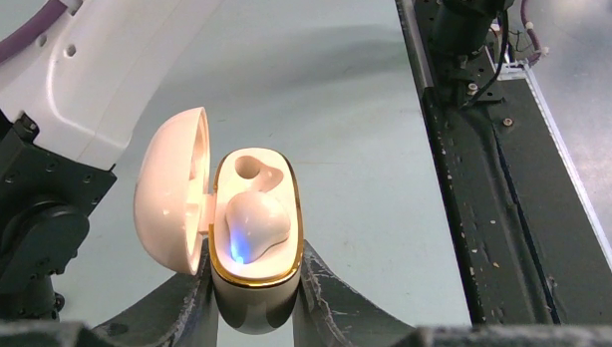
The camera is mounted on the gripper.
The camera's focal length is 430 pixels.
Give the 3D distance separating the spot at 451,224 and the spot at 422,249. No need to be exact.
About 46 mm
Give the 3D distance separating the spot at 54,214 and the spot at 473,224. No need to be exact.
About 364 mm
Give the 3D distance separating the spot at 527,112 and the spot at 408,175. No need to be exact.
About 164 mm
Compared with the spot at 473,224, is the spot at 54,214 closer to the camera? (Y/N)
Y
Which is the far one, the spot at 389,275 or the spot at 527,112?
The spot at 527,112
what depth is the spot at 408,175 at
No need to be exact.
About 461 mm
